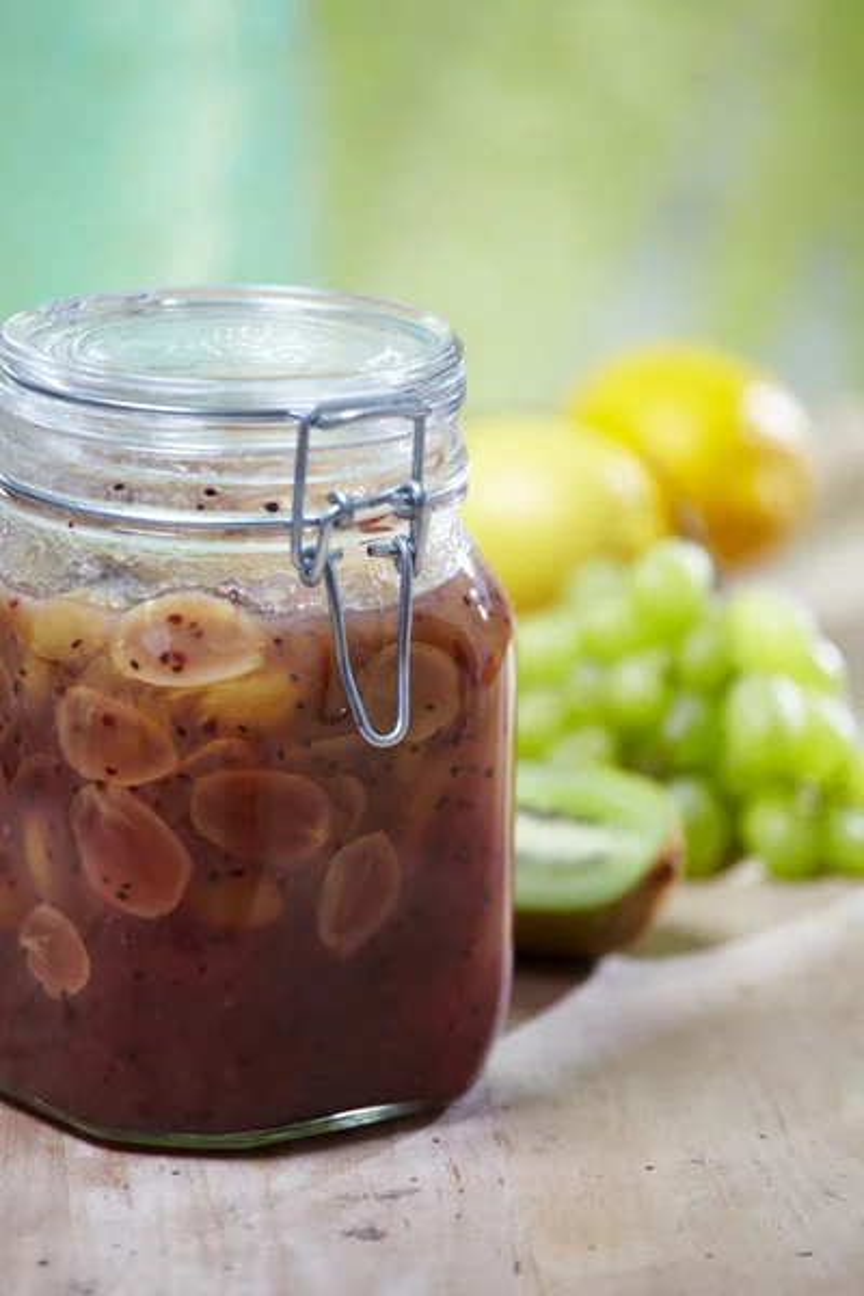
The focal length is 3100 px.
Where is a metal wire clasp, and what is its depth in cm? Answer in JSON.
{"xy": [396, 549], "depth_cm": 61.0}
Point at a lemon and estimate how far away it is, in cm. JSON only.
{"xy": [709, 441], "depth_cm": 97.5}
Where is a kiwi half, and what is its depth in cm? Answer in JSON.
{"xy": [590, 858], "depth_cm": 72.5}
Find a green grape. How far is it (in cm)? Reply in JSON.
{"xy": [703, 826], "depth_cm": 78.2}
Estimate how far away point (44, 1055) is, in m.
0.64
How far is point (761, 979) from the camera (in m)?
0.73
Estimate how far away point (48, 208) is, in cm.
98.7
